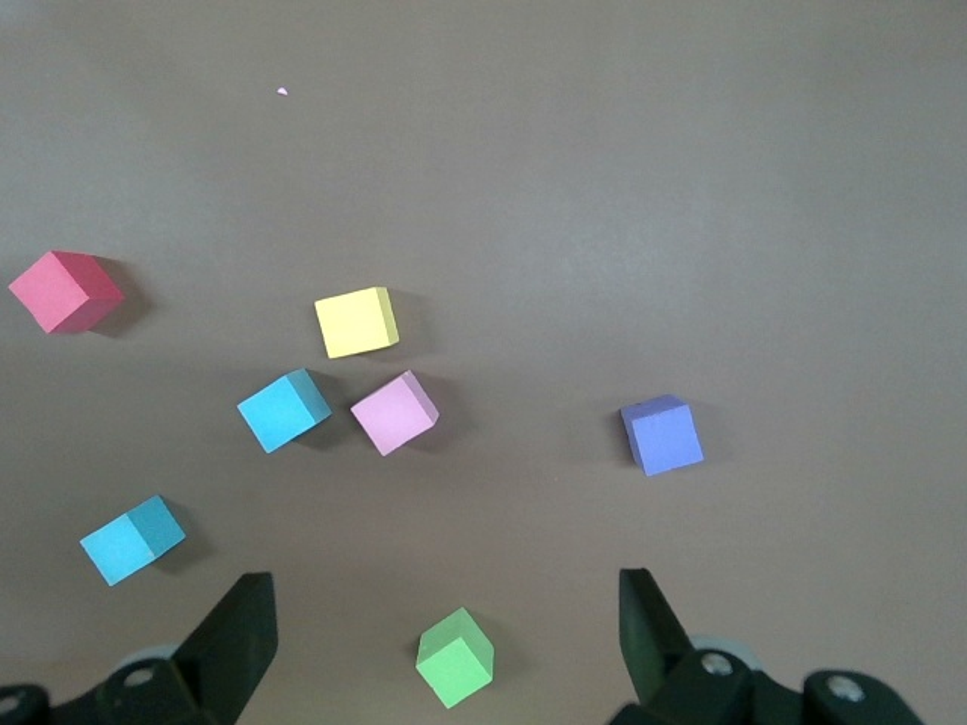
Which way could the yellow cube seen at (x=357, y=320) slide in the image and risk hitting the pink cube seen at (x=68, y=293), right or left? left
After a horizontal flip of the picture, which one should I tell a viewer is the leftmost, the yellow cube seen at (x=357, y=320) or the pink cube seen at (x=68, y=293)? the yellow cube
